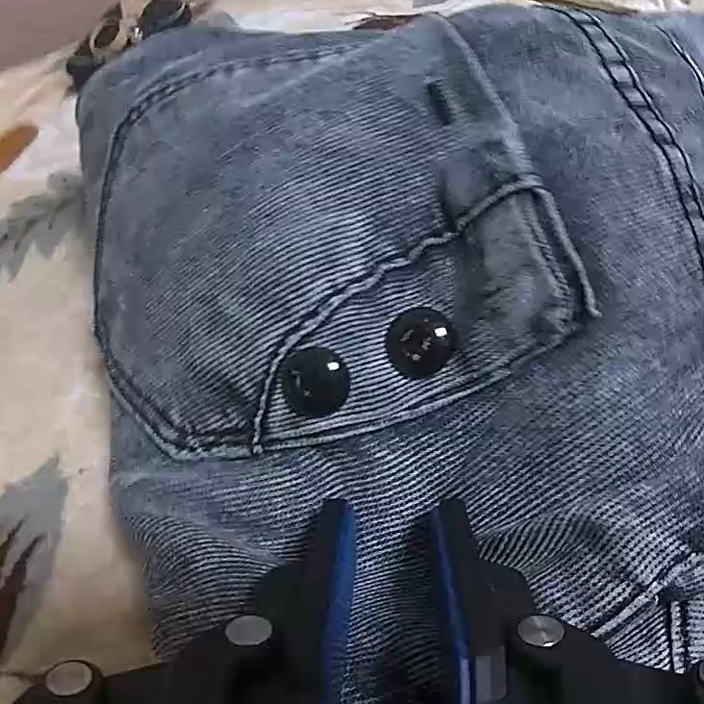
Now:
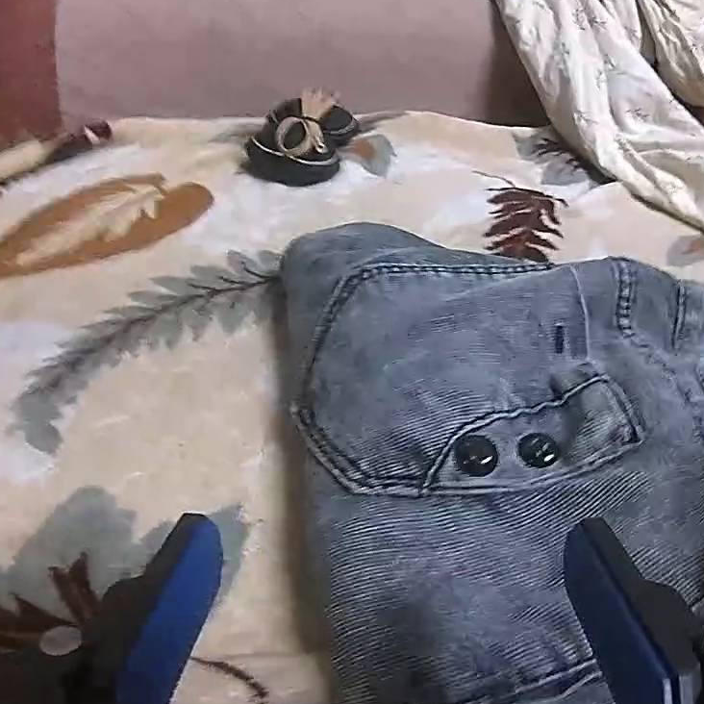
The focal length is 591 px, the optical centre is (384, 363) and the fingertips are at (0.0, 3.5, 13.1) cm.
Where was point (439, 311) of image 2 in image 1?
[228, 137]
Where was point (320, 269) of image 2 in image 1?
[93, 126]
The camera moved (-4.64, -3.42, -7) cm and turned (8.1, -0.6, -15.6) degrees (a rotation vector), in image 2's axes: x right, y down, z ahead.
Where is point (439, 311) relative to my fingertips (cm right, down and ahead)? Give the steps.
Match in image 1: (228, 137)
Lens distortion: significant, but it mostly cancels in the depth
Without the rotation = (228, 137) rotated by (-8.1, 0.6, 15.6) degrees = (294, 197)
Disparity in x = 294 − 439 = -145 px
Pixels from centre = 294 − 384 = -90 px
Depth = (focal length × move right − pixels from centre × move ahead) ÷ disparity = (591 × (-4.64) − (-90) × (-7)) ÷ (-145) = (-2742.24 − 630) ÷ (-145) = -3372.24 ÷ (-145) = 23.3 cm
Right of the camera = (x − centre x) × depth ÷ focal length = (439 − 384) × 23.3 ÷ 591 = 2.2 cm
Down from the camera = (y − centre y) × depth ÷ focal length = (311 − 363) × 23.3 ÷ 591 = -2.1 cm
Offset = (right, down, depth) − fingertips = (2.2, -2.1, 23.3) − (0.0, 3.5, 13.1) = (2.2, -5.6, 10.2) cm
Between the fingers? no
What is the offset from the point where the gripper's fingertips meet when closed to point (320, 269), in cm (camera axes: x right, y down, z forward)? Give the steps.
Match in image 1: (93, 126)
Lens distortion: too large to triangulate
Depth ≈ 26.4 cm
Right of the camera = (x − centre x) × depth ÷ focal length = (320 − 384) × 26.4 ÷ 591 = -2.9 cm
Down from the camera = (y − centre y) × depth ÷ focal length = (269 − 363) × 26.4 ÷ 591 = -4.2 cm
Offset = (right, down, depth) − fingertips = (-2.9, -4.2, 26.4) − (0.0, 3.5, 13.1) = (-2.9, -7.7, 13.3) cm
Between the fingers? no
